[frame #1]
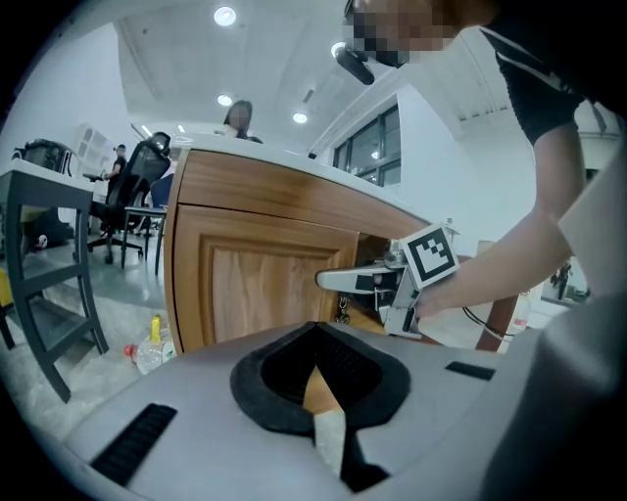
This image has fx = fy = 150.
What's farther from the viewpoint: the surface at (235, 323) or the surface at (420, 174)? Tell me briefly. I'd go with the surface at (420, 174).
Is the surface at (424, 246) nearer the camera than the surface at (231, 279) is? Yes
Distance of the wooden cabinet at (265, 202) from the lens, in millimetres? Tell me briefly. I'd estimate 190 millimeters.
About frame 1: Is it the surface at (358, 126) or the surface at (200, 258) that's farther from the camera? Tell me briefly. I'd go with the surface at (358, 126).
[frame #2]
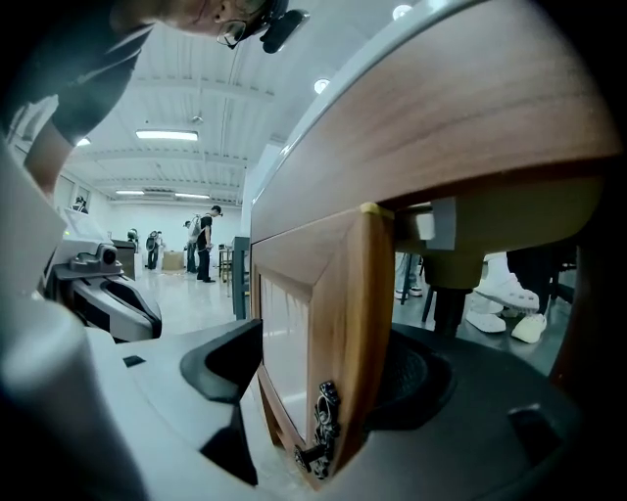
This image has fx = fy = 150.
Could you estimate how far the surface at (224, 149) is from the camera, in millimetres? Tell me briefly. 2604 millimeters from the camera.
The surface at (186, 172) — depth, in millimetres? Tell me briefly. Approximately 3098 millimeters.
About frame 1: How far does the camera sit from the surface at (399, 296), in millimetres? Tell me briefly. Approximately 168 millimeters.
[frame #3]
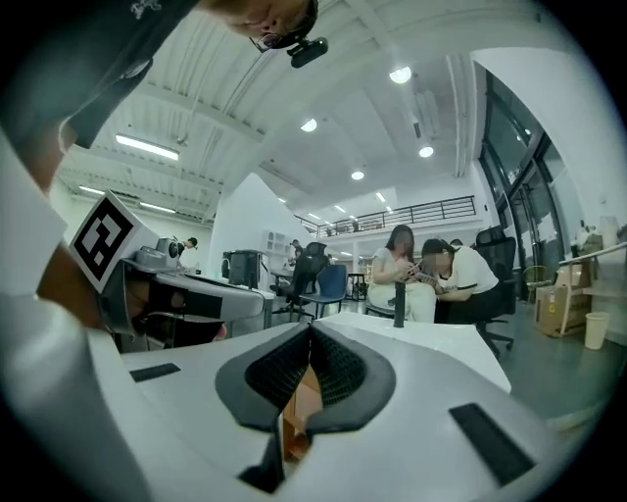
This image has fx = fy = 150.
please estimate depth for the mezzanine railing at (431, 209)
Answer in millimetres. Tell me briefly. About 4663 millimeters.
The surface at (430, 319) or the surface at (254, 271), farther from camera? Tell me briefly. My answer is the surface at (254, 271).
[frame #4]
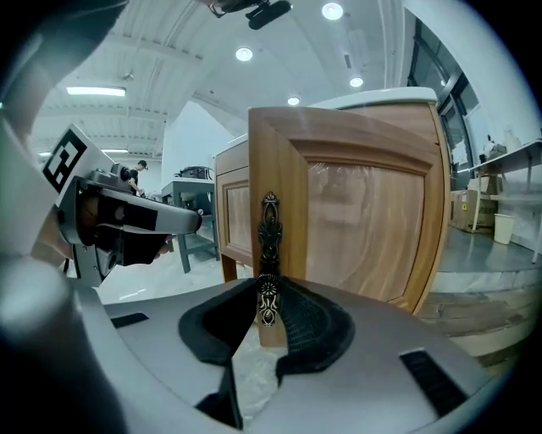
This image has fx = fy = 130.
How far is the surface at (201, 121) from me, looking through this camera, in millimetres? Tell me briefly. 2964 millimeters or so.
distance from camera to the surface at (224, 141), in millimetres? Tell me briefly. Its depth is about 3888 millimeters.
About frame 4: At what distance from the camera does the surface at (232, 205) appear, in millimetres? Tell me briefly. 391 millimeters, roughly.
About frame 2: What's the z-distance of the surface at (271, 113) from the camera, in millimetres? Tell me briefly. The camera is 1681 millimeters from the surface at (271, 113).
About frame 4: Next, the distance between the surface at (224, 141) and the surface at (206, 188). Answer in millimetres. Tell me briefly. That's roughly 3777 millimeters.
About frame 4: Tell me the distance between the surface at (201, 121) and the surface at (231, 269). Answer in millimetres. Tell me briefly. About 4191 millimeters, straight-line.
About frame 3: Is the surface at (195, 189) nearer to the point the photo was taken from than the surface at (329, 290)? No
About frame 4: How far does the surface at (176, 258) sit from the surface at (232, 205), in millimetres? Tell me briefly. Estimated: 1276 millimeters.
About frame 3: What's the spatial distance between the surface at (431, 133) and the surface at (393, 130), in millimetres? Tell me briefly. Estimated: 1251 millimeters.
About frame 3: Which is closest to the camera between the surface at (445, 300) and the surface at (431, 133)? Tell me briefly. The closer one is the surface at (445, 300).
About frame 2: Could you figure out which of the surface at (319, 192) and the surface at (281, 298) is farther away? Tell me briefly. The surface at (281, 298) is the more distant one.
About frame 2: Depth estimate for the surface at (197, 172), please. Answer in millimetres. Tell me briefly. Its depth is about 3224 millimeters.
